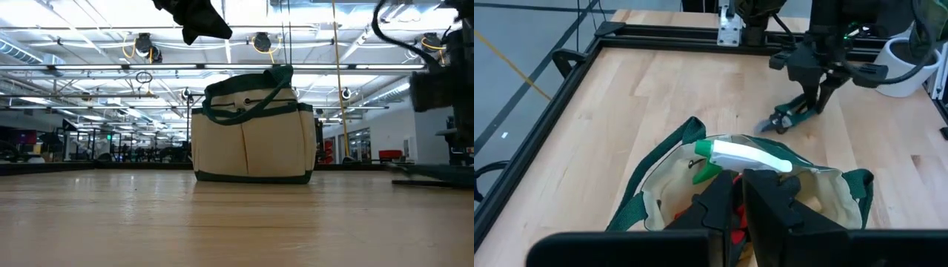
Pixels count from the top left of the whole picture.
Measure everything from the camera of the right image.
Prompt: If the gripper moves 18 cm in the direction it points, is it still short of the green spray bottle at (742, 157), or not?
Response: No

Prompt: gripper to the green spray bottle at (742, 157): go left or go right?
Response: right

